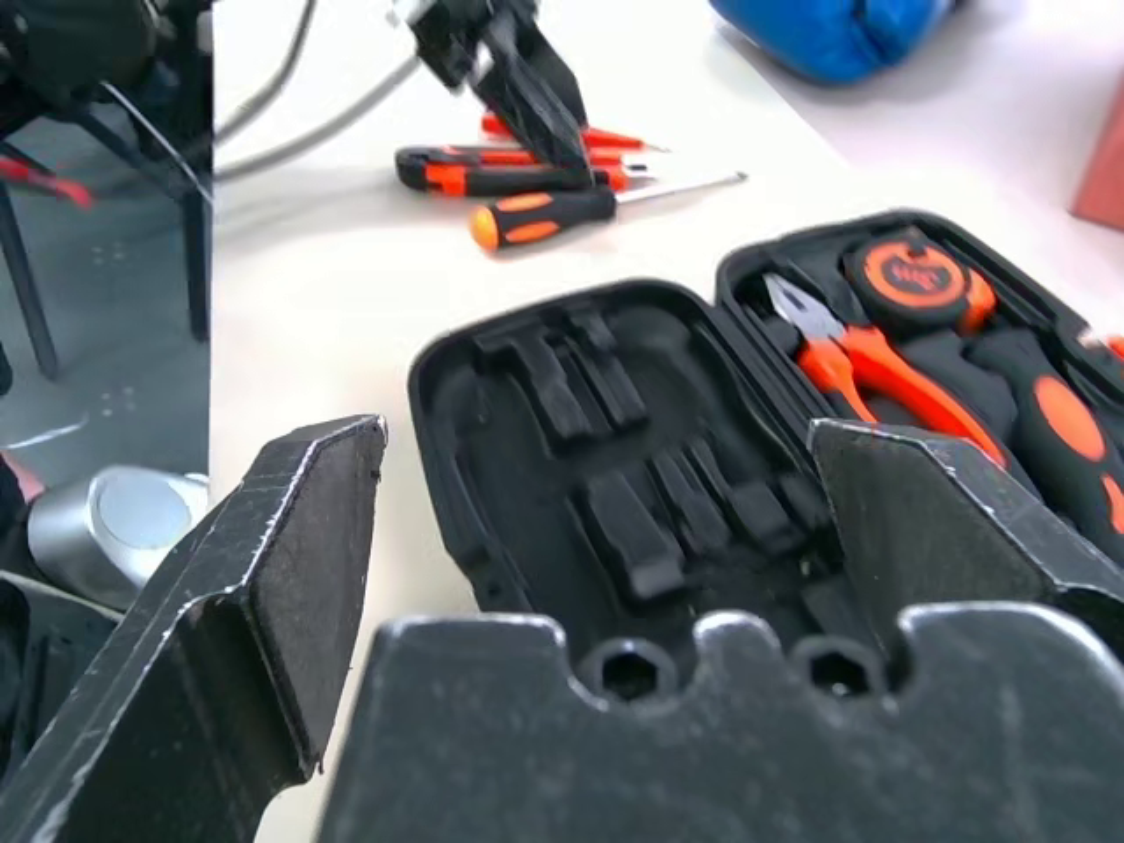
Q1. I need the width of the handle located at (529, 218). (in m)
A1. It's about 0.02 m across.

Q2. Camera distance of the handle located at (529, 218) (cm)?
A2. Depth: 37 cm.

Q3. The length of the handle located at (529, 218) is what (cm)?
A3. It's 8 cm long.

